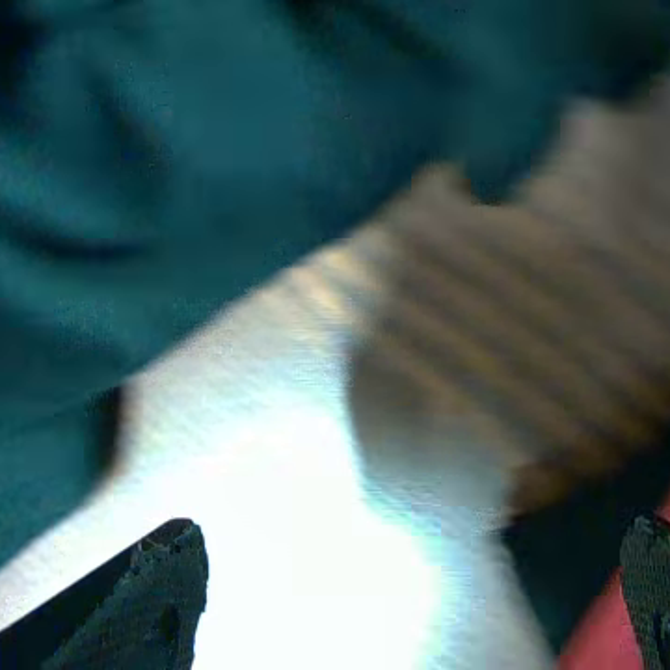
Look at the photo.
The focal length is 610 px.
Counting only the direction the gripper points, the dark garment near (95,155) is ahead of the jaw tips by 0.059 m.
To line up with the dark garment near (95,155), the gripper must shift left.
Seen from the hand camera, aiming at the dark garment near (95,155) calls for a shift up.
